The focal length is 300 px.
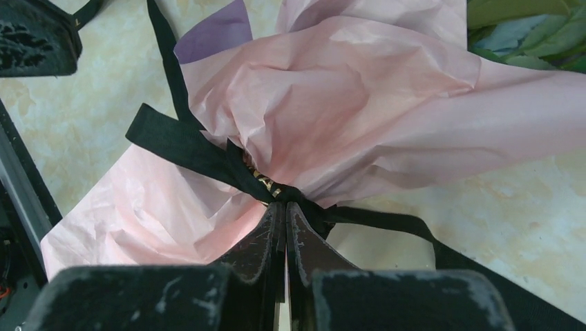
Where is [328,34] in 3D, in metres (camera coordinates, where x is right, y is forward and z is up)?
(0.017, 0.144, 0.065)

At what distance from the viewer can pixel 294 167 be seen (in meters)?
0.17

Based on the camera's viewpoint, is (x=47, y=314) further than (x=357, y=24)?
No

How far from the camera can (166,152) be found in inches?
7.19

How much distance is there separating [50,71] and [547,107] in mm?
162

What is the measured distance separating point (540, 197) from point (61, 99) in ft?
1.48

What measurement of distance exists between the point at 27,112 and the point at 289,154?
1.223ft

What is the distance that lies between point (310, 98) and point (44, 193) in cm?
34.2

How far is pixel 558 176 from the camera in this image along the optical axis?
171 mm

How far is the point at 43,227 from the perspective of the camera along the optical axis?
1.062 feet

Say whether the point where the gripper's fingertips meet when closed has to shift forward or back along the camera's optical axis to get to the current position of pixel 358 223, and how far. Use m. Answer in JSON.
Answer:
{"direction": "forward", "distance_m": 0.053}

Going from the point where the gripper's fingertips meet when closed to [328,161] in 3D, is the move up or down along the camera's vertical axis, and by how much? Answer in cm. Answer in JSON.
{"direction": "up", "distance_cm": 2.4}

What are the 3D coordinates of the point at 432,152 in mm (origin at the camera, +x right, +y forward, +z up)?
(64, 137, 7)

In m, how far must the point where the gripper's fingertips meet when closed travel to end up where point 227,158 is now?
0.05

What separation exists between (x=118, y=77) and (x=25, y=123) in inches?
6.02

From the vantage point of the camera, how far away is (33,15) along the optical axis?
0.06 metres

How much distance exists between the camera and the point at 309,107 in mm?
153

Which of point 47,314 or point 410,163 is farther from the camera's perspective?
point 410,163

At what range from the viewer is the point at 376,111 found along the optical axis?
151 mm

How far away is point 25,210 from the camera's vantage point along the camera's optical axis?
13.04 inches

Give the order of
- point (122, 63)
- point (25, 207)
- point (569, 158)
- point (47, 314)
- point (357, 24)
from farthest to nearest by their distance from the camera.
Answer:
point (25, 207) > point (122, 63) > point (569, 158) > point (357, 24) > point (47, 314)

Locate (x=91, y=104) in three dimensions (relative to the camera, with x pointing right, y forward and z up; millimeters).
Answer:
(-216, 316, 68)

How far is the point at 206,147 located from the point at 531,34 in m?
0.18

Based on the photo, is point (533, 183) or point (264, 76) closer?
point (264, 76)

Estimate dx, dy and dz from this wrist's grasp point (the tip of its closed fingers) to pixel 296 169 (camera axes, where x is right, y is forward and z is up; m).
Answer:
(0.006, 0.016, 0.019)

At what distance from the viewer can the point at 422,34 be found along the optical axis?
0.14 meters

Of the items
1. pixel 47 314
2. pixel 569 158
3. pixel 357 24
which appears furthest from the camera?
pixel 569 158
